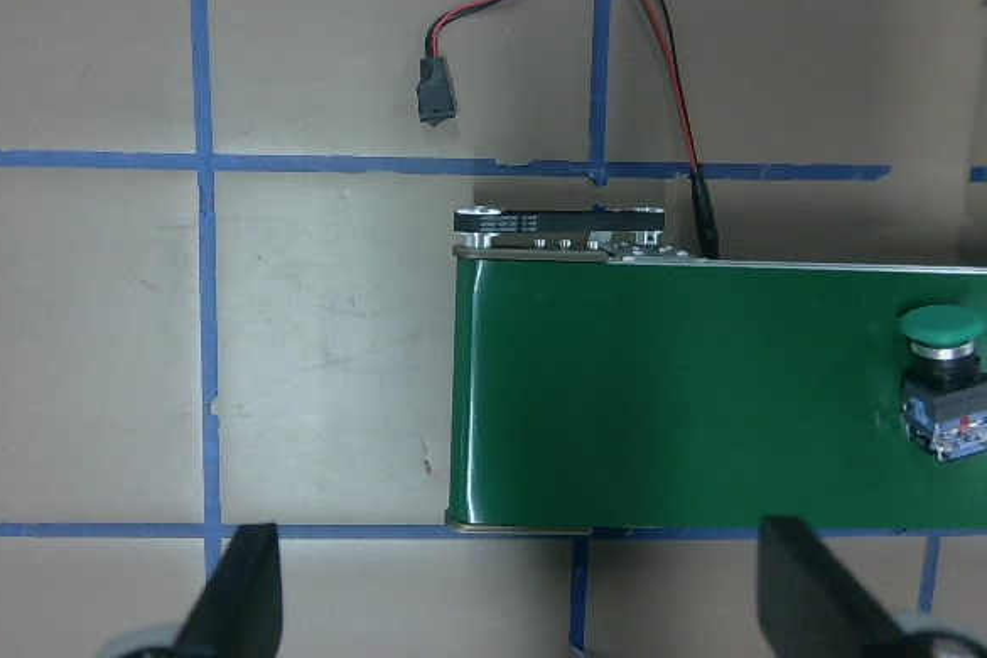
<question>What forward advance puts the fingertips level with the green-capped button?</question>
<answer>260 mm</answer>
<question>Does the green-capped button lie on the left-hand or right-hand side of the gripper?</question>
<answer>Right</answer>
